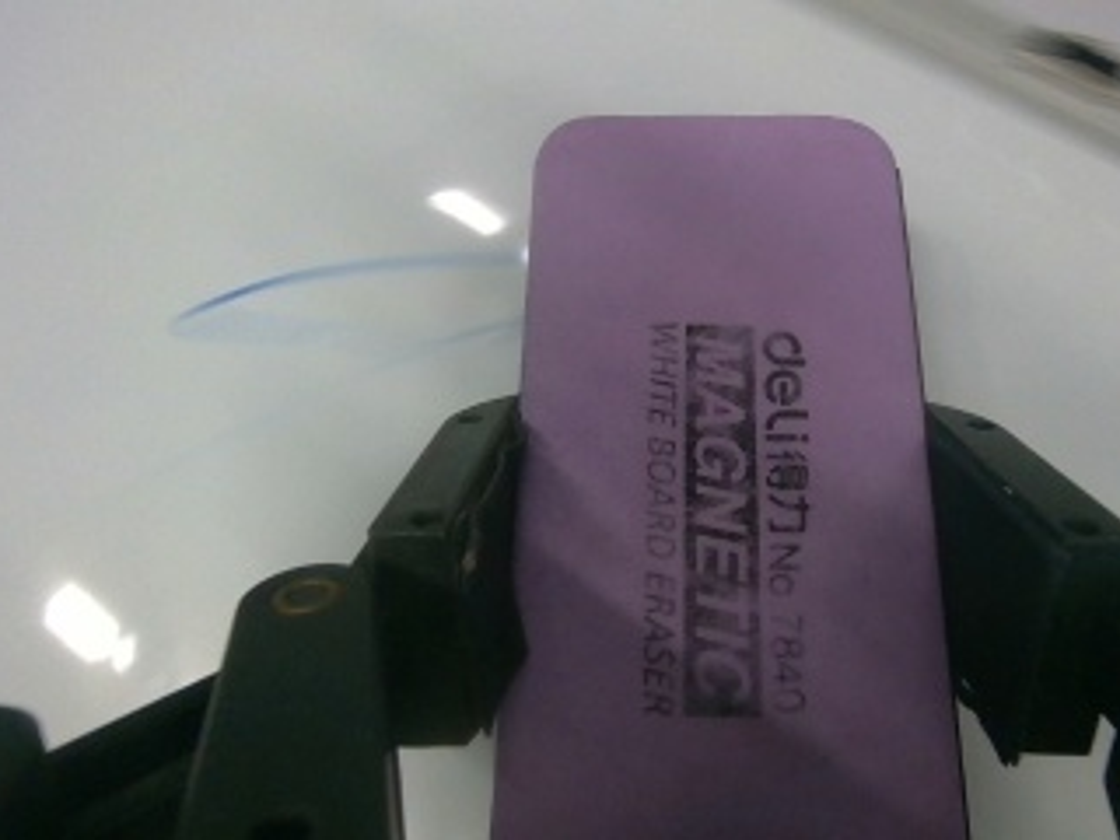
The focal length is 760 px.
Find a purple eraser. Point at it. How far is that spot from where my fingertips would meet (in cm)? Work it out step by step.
Where the fingertips would meet: at (699, 464), depth ≈ 11.2 cm
Purple eraser: at (729, 708), depth ≈ 7.8 cm
Ahead = object depth - fingertip depth = 7.8 - 11.2 = -3.4 cm
Right of the fingertips ≈ 0.0 cm
Down from the fingertips ≈ 2.3 cm
Straight-line distance = sqrt(ahead^2 + right^2 + down^2) = sqrt((-3.4)^2 + 0.0^2 + 2.3^2) = 4.1 cm
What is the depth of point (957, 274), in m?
0.13
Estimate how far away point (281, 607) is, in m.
0.07
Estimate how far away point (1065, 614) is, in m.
0.07
